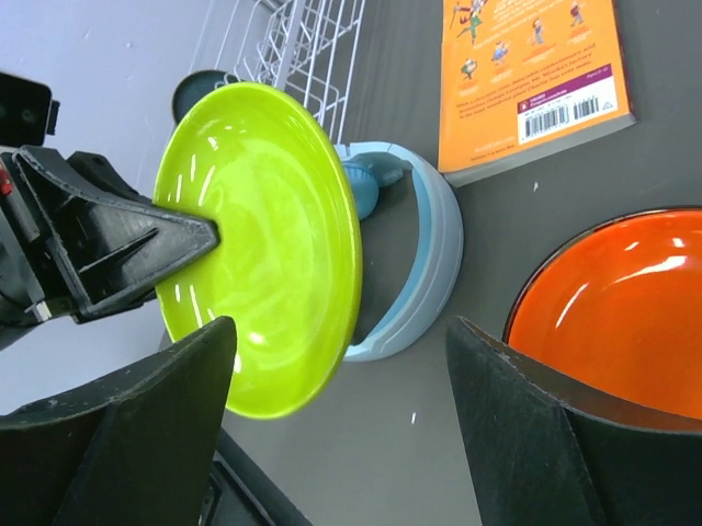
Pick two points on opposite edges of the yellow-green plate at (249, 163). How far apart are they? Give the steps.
Physical size ≈ 14.1 cm
Edge pixels: (254, 83), (262, 417)
Size in pixels = √((262 - 254)² + (417 - 83)²) = 334 px
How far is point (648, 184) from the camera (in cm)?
24.2
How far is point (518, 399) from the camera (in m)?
0.09
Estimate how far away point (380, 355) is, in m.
0.33
